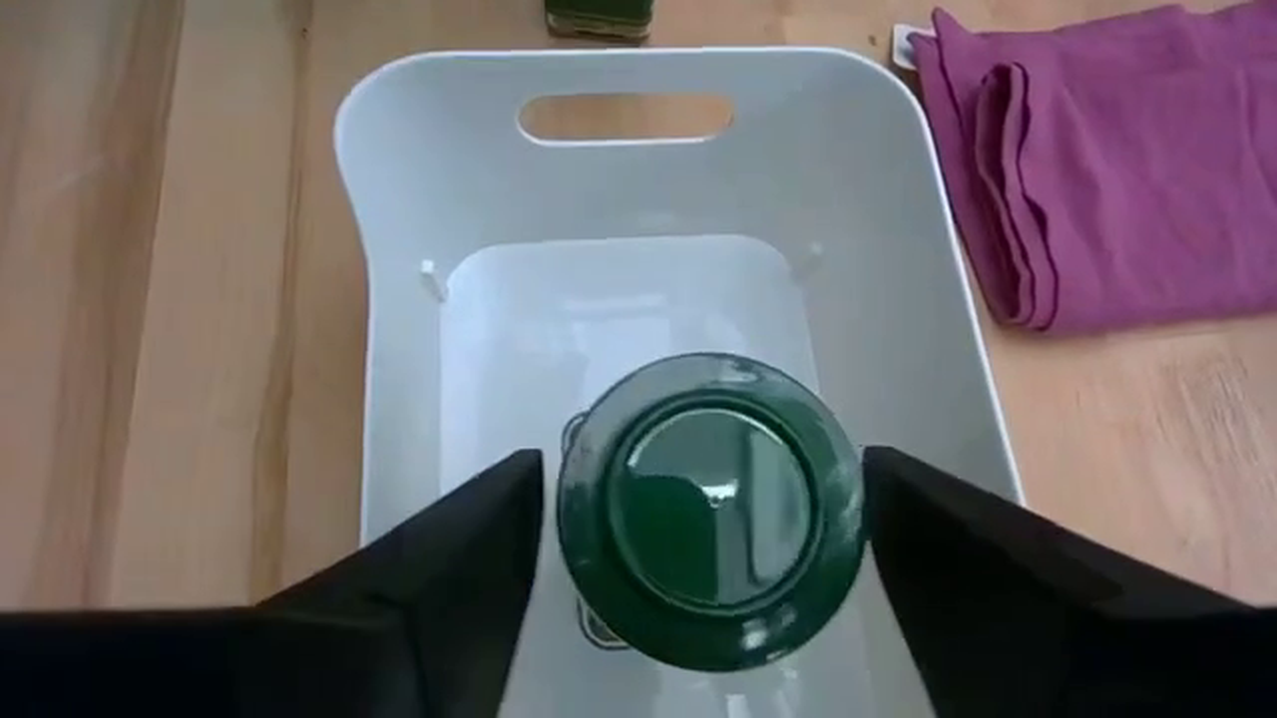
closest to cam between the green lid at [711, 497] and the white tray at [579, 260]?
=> The green lid
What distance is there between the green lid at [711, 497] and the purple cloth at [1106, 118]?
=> Roughly 25.3 cm
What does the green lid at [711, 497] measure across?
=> Roughly 4.1 cm
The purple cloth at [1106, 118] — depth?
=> Roughly 24.3 cm
